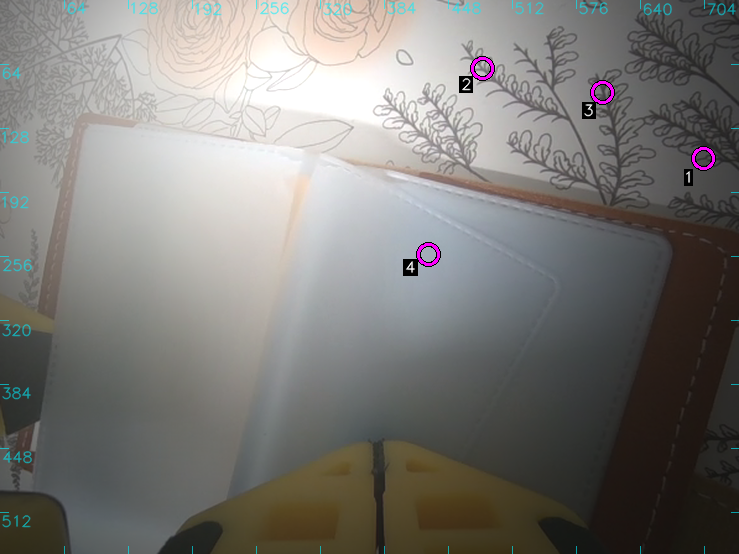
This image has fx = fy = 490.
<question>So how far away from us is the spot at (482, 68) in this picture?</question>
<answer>9.8 centimeters</answer>
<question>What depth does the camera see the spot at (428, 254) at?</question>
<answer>8.8 centimeters</answer>
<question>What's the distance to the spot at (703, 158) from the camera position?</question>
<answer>8.3 centimeters</answer>
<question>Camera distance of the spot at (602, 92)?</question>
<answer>9.0 centimeters</answer>
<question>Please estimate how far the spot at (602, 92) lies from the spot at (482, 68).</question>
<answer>2.4 centimeters</answer>
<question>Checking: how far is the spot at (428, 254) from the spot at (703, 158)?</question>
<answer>5.0 centimeters</answer>
